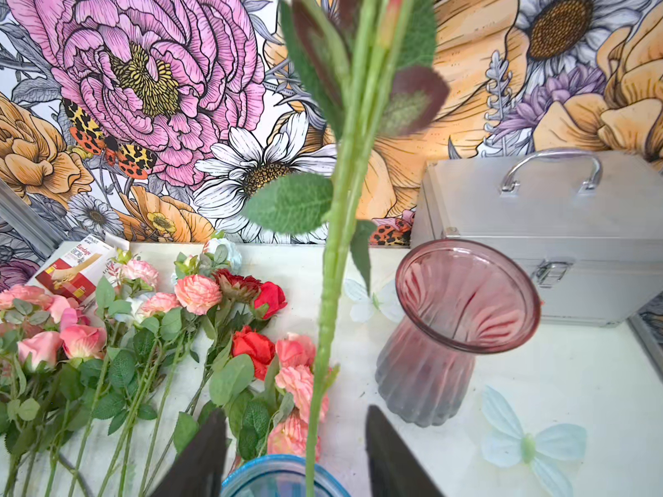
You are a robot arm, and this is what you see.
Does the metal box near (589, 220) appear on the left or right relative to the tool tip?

Right

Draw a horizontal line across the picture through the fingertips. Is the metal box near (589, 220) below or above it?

Above

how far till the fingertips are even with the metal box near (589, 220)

Approx. 0.236 m

